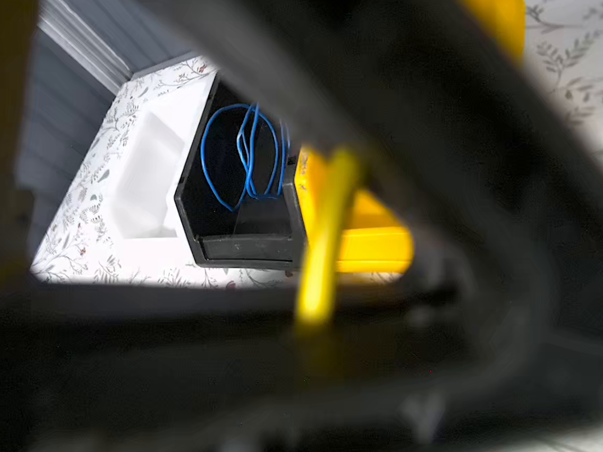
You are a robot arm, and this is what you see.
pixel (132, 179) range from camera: 38 centimetres
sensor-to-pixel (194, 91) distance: 37 centimetres
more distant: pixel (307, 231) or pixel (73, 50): pixel (73, 50)
